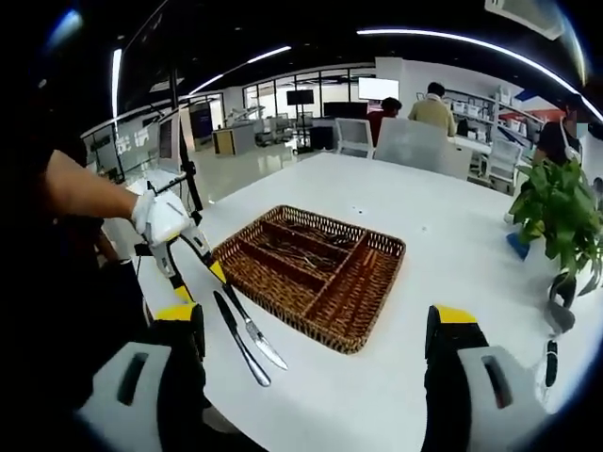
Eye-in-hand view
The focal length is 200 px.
<question>Say the depth of pixel column 161, row 282. Round it.</question>
<answer>0.4 m</answer>
<question>Camera distance of pixel column 252, row 167? Round it.</question>
<answer>3.8 m</answer>
<question>What is the direct line distance between pixel column 161, row 282 and pixel column 466, row 140? Round it.</question>
<answer>3.8 m</answer>
<question>What depth does the camera see pixel column 229, row 109 at? Round it.</question>
<answer>5.6 m</answer>
<question>Estimate the depth separation of pixel column 245, row 148 relative to pixel column 466, row 140. Round it.</question>
<answer>2.6 m</answer>
